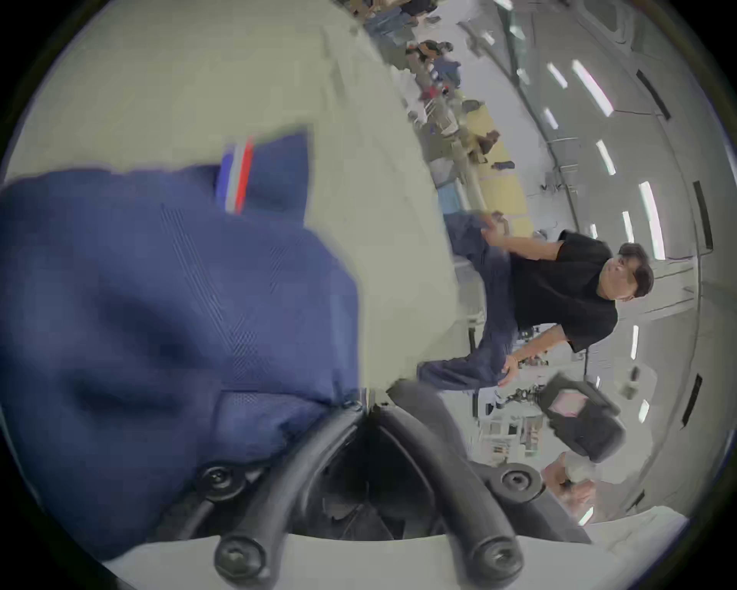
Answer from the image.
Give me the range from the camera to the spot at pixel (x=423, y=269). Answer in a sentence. I'd say 32.5 centimetres.
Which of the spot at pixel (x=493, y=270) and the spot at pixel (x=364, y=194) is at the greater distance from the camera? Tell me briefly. Farther: the spot at pixel (x=493, y=270)
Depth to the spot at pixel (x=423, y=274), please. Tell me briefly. About 32.3 centimetres from the camera.
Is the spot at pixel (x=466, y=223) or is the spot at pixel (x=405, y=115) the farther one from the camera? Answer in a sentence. It would be the spot at pixel (x=466, y=223).
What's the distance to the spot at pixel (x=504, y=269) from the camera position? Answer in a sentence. I'd say 82.7 centimetres.
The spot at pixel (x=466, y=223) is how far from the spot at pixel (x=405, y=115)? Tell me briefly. Straight line: 52.5 centimetres.
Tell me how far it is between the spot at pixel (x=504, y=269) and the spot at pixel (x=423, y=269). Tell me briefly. About 71.8 centimetres.
